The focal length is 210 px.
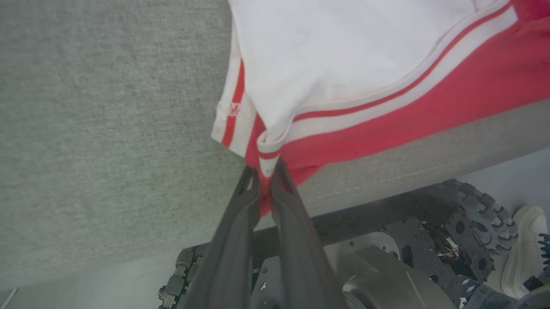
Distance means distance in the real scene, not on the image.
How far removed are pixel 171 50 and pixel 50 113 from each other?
0.057 m

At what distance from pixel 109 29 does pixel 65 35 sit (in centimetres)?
1.8

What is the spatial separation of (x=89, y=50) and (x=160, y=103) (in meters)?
0.034

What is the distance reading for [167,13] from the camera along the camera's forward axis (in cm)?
8.9

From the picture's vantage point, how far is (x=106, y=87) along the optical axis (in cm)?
8.7

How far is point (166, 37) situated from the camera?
90 millimetres

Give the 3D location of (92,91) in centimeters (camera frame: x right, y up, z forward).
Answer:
(-7.7, 2.3, 8.6)

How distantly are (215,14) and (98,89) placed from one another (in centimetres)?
6.0

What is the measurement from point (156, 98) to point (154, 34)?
2.7cm

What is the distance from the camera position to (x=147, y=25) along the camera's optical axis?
88 mm

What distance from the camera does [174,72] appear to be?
0.093 metres

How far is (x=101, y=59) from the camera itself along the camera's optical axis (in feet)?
0.280

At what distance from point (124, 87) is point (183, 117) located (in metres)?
0.027

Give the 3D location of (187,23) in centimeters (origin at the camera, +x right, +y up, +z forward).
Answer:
(-3.8, 5.4, 9.1)

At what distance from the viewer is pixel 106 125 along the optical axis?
90 millimetres

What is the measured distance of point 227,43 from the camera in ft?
0.311

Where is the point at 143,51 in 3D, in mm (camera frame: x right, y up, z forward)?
(-56, 41, 88)

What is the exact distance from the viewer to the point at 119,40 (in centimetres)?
8.6
